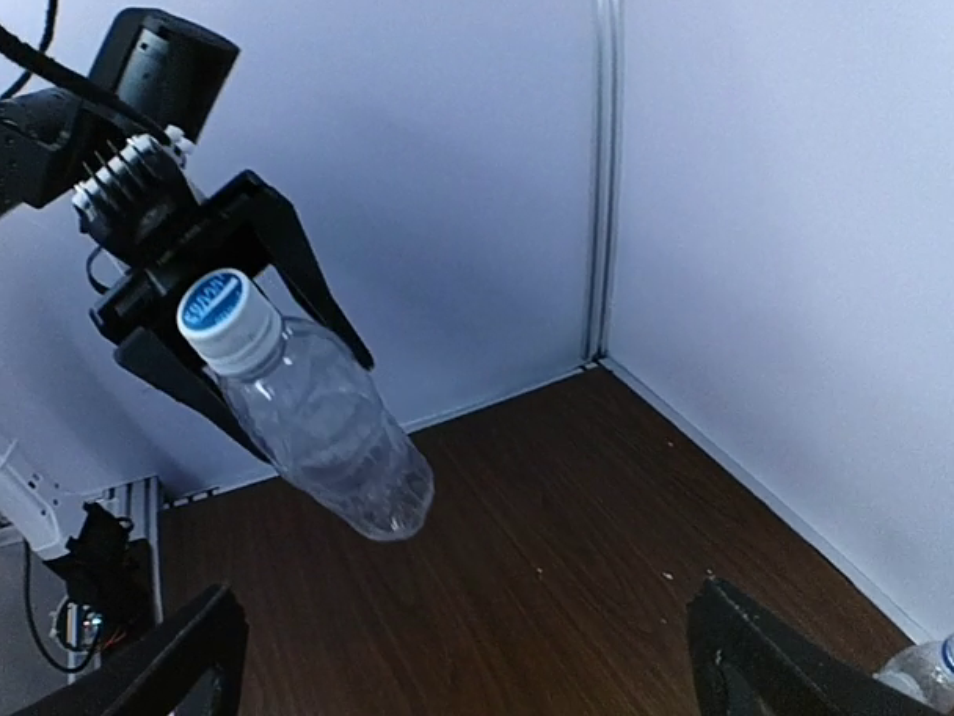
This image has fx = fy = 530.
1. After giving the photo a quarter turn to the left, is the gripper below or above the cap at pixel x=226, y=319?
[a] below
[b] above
b
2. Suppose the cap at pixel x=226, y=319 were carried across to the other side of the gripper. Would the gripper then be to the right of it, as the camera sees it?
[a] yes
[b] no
b
